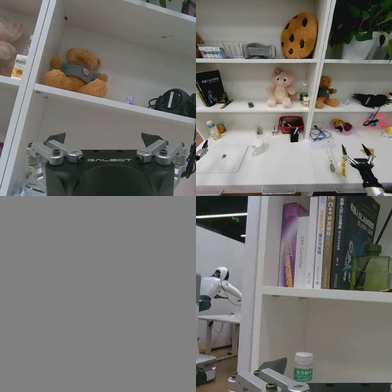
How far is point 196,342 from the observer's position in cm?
283.5

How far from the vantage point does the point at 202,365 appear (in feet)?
9.337

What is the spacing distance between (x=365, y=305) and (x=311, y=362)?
250 millimetres

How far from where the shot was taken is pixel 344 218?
50.9 cm

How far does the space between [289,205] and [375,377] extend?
1.666 feet

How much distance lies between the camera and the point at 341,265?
1.663 ft

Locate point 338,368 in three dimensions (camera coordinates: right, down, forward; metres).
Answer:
(0.131, 0.223, 0.683)

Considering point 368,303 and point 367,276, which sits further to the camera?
point 368,303

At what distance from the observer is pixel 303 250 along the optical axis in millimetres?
558

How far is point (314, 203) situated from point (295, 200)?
0.118 metres

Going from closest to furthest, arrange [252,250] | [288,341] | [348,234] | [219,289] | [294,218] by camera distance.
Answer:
[348,234] < [294,218] < [288,341] < [252,250] < [219,289]

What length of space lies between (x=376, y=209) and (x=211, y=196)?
7.606 m

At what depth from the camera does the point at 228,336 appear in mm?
4775

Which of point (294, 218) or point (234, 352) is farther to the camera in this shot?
point (234, 352)

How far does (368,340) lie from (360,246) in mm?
262

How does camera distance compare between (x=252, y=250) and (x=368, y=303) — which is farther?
(x=252, y=250)

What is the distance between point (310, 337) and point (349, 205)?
1.308 ft

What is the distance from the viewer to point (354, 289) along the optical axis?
55.4 cm

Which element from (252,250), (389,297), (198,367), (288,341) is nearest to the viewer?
(389,297)

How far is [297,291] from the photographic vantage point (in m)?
0.505

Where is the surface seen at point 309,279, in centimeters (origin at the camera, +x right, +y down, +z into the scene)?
(3.7, -3.3, 54.0)

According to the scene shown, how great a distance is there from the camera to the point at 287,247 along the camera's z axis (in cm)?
58.0

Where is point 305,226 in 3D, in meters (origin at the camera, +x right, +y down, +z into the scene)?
(0.029, -0.155, 0.558)
